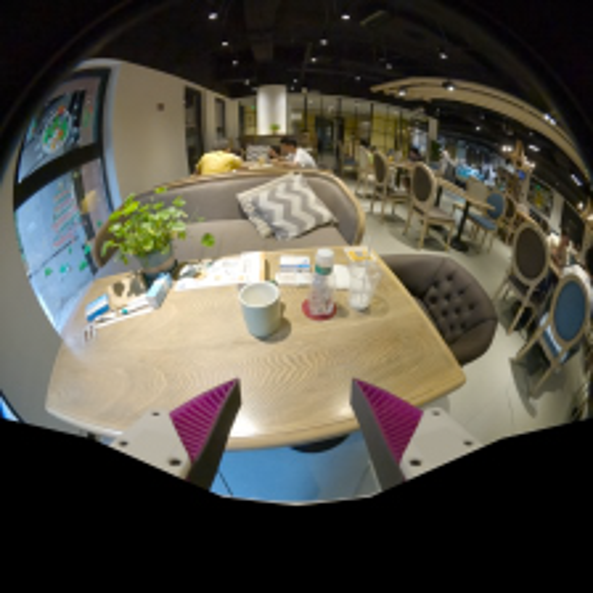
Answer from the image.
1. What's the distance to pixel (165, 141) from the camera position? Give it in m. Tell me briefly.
Approximately 2.02 m.
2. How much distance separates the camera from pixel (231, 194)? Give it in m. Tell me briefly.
1.46 m, roughly.
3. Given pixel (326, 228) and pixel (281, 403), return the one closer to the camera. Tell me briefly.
Looks like pixel (281, 403).
